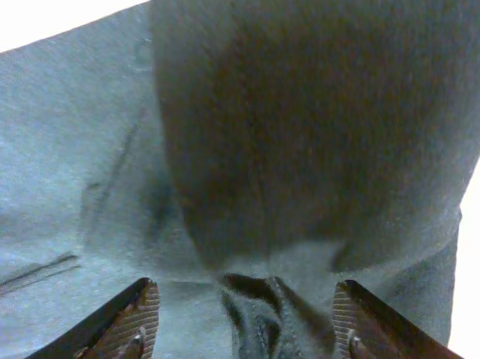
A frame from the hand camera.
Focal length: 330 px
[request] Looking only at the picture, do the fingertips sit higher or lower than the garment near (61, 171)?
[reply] lower
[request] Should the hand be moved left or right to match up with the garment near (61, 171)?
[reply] left
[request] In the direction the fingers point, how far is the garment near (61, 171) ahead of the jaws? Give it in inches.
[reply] 1.8
